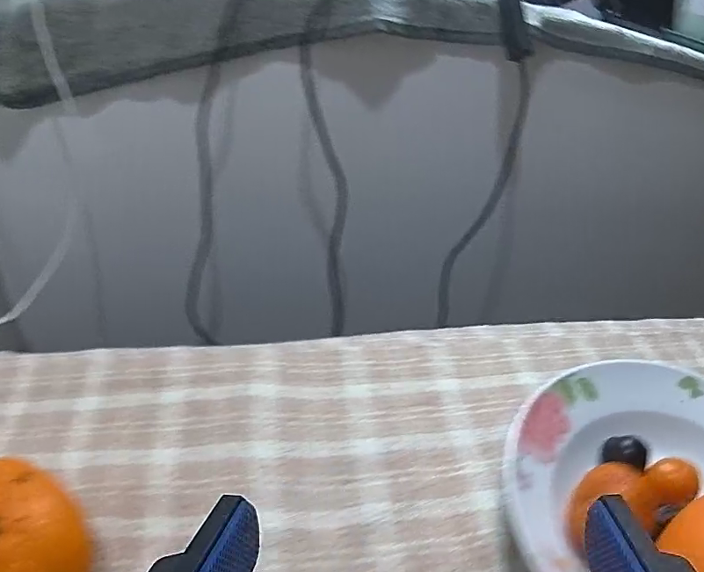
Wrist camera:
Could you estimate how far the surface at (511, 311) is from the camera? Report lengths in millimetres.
554
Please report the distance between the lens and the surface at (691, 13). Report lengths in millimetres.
476
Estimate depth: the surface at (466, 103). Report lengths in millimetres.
425
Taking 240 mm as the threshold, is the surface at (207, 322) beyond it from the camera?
Yes.
